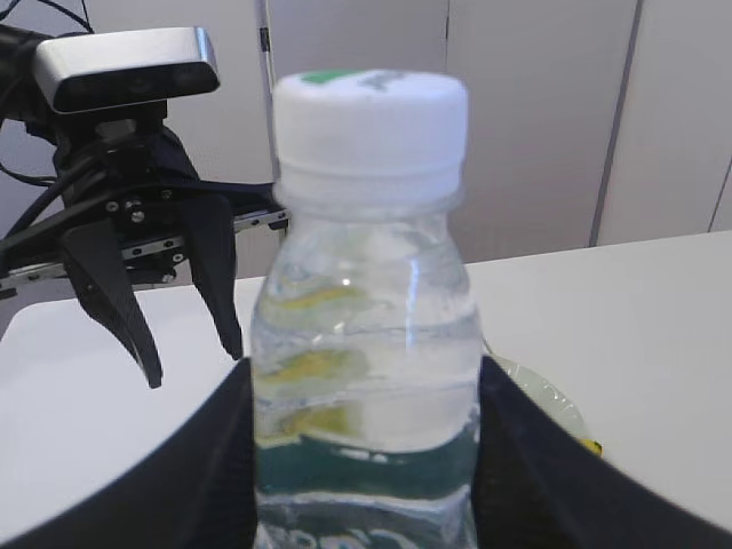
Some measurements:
Is the camera closer to the spot at <515, 364> than to the spot at <271, 365>?
=> No
how far between the spot at <264, 437> and the spot at <574, 212>
Round it.
=> 154 centimeters
How far into the scene is the spot at <574, 212>, counting from the camera? Round it.
=> 151 centimeters
Does the camera see the spot at <26, 463> from a shorter distance than the spot at <264, 437>?
=> No
How far off is the spot at <711, 430> from the spot at <515, 364>? Round it.
=> 21 centimeters
